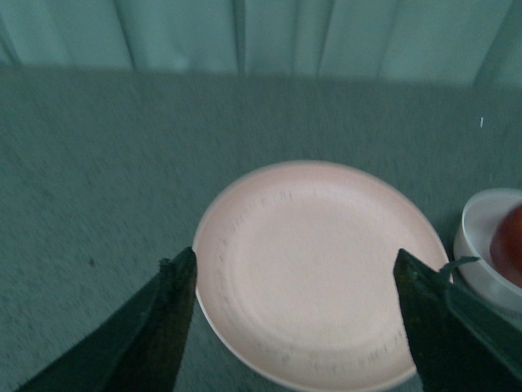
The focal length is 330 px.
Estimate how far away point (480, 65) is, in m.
0.533
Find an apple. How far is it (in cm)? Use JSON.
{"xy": [506, 242], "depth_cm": 28.3}
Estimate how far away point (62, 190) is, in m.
0.371
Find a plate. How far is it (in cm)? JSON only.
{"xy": [298, 242], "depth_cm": 32.1}
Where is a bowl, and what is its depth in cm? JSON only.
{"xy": [484, 210], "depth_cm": 32.8}
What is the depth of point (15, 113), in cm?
47.2
